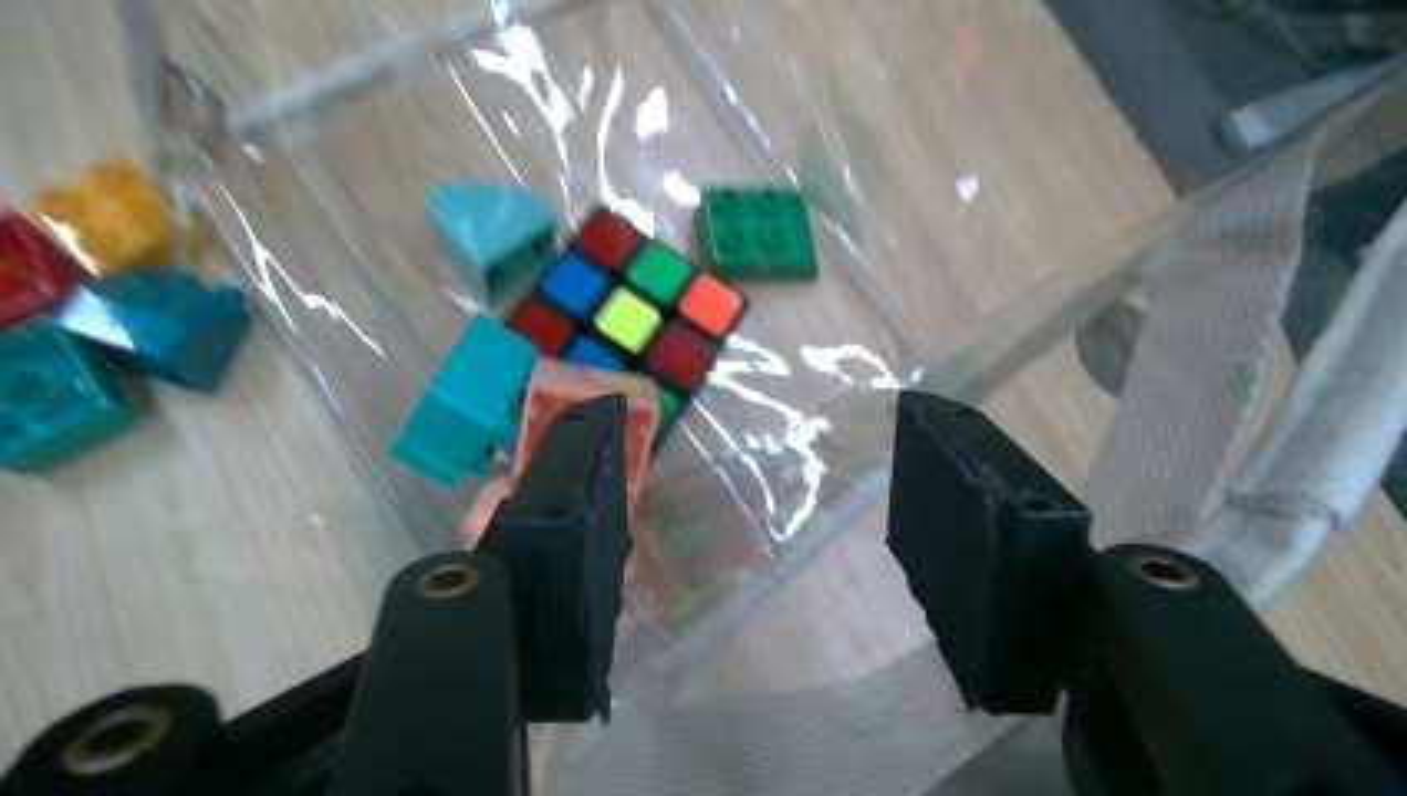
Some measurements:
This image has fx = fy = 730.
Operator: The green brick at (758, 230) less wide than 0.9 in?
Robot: No.
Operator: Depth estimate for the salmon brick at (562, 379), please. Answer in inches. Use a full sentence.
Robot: In camera coordinates, the salmon brick at (562, 379) has a depth of 7.2 in.
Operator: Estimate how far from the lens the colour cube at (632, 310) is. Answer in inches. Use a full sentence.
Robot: The colour cube at (632, 310) sits 8.2 in from the camera.
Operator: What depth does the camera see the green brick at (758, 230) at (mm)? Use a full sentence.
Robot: Relative to the camera, the green brick at (758, 230) sits at a depth of 271 mm.
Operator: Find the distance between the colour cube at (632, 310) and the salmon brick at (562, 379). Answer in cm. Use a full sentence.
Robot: The Euclidean distance from the colour cube at (632, 310) to the salmon brick at (562, 379) measures 3.5 cm.
